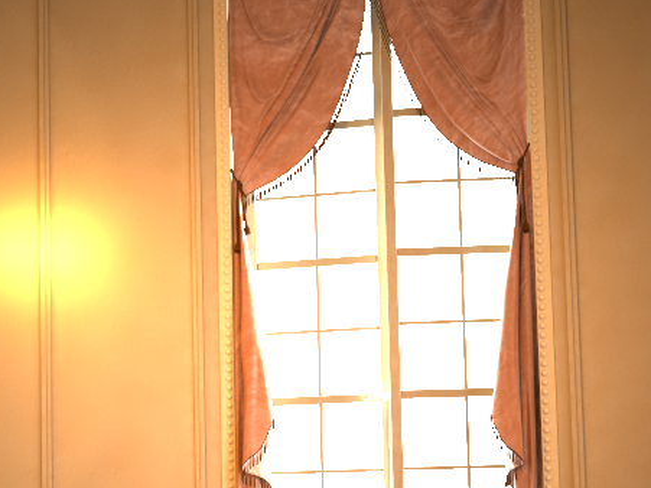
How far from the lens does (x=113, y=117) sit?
573 centimetres

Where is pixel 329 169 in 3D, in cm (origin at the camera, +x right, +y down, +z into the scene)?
(2, -33, 589)

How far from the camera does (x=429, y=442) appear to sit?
17.9ft

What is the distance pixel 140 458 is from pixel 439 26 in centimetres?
227

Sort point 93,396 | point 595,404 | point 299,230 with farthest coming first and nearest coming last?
point 299,230 → point 93,396 → point 595,404

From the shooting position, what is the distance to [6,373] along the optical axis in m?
5.41

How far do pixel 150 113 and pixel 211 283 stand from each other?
2.65 ft

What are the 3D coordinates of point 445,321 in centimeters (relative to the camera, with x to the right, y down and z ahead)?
(52, 34, 556)

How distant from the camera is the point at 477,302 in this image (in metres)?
5.57

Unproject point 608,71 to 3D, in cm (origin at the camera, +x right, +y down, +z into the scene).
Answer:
(114, -69, 533)

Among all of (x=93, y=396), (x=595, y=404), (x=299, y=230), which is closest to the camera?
(x=595, y=404)

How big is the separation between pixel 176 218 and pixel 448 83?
1308mm

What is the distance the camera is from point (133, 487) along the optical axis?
5.41 meters

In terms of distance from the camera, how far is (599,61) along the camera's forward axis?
5357 millimetres

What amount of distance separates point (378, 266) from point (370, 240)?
0.13m

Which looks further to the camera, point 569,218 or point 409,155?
point 409,155

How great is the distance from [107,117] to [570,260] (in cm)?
211

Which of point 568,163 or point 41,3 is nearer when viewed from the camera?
point 568,163

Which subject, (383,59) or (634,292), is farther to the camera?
(383,59)

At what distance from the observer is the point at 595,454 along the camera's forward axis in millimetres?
5078

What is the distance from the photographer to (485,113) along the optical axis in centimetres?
552

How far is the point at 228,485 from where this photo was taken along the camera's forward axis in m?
5.42

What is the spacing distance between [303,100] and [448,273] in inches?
38.7
